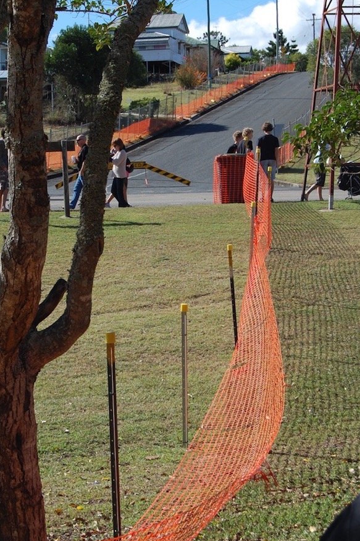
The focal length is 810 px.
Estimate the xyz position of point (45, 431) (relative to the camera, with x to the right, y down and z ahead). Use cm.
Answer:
(-131, 156, 790)

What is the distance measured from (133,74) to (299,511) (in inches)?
2014

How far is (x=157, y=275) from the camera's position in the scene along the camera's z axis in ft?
42.9

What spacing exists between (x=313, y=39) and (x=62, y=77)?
3937 cm

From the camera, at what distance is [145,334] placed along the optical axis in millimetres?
10573

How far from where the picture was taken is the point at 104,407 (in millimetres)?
8584

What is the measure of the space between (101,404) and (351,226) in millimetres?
8897

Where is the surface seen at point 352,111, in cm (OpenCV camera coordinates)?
(123, -113, 577)

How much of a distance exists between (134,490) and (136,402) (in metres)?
2.17

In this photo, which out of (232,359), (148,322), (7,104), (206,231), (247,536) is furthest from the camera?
(206,231)

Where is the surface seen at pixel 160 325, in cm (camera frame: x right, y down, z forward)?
(-26, 74, 1089)

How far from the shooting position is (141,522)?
16.9 feet

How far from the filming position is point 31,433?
14.8 feet

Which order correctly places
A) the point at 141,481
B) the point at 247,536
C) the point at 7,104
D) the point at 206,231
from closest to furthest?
the point at 7,104 < the point at 247,536 < the point at 141,481 < the point at 206,231

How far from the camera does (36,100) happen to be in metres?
3.95

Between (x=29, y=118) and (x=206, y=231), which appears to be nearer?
(x=29, y=118)

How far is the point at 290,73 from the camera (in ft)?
244

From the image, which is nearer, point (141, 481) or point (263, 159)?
point (141, 481)

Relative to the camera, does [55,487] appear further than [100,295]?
No

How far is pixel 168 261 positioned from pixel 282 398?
6.33 metres

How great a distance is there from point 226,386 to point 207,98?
4967cm

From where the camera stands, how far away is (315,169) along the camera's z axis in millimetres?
6465

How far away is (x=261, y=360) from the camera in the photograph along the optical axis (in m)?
8.50
